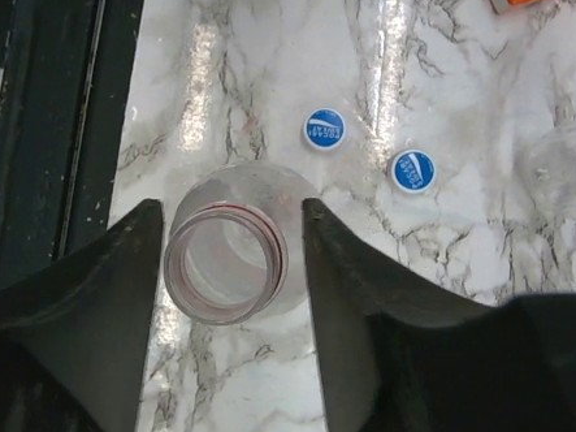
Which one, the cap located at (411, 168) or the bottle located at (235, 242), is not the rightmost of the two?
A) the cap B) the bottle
B)

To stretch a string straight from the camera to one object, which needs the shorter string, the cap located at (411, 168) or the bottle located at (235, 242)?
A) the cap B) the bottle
B)

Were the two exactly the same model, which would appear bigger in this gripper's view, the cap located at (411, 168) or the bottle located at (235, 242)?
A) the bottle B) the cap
A)

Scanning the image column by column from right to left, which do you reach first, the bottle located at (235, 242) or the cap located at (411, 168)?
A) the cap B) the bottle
A)

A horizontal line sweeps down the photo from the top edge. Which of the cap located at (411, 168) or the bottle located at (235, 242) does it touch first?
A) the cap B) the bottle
A)

